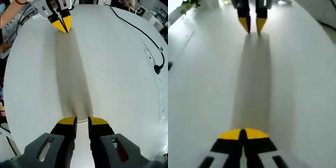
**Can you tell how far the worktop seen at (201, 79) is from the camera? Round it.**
I'd say 19 centimeters.

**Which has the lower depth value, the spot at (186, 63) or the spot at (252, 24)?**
That's the spot at (186, 63).

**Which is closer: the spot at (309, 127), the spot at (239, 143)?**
Looks like the spot at (239, 143).

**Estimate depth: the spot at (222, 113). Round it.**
Close to 16 centimeters.

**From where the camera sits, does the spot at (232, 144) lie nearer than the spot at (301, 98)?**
yes

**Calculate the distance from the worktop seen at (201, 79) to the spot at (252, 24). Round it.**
Around 24 centimeters, point to point.

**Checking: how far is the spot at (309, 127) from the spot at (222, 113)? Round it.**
Around 16 centimeters.

